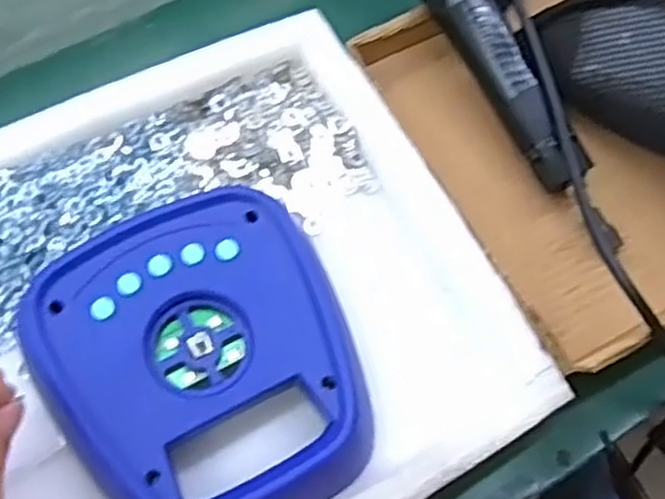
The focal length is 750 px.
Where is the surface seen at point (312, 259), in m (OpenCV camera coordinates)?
(-0.011, 0.006, 0.400)

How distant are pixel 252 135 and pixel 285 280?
0.377ft

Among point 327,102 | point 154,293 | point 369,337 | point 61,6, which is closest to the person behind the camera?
point 154,293

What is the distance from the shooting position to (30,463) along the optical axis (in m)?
0.389

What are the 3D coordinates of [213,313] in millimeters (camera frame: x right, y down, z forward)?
(-64, 34, 398)

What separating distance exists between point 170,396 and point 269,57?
23.2cm

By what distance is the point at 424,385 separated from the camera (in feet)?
1.355

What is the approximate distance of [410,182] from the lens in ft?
1.487

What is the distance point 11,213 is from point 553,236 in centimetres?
33.1

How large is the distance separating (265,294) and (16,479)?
6.39 inches

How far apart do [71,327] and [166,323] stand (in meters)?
0.048

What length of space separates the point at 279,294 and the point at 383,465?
0.348ft

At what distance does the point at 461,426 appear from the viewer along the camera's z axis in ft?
1.300

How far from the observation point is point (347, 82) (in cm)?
47.1

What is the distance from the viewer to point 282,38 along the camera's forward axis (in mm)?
486

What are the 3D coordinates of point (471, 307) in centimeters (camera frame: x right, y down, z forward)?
(7.8, 3.3, 42.4)

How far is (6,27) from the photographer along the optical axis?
1.696 ft

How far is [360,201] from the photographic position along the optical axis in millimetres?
460

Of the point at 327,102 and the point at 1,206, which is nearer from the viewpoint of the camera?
the point at 1,206

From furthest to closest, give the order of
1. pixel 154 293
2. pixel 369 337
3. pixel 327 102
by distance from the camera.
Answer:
pixel 327 102 > pixel 369 337 > pixel 154 293

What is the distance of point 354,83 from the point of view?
0.470 meters

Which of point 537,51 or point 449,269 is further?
point 537,51

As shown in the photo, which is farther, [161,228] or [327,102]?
[327,102]
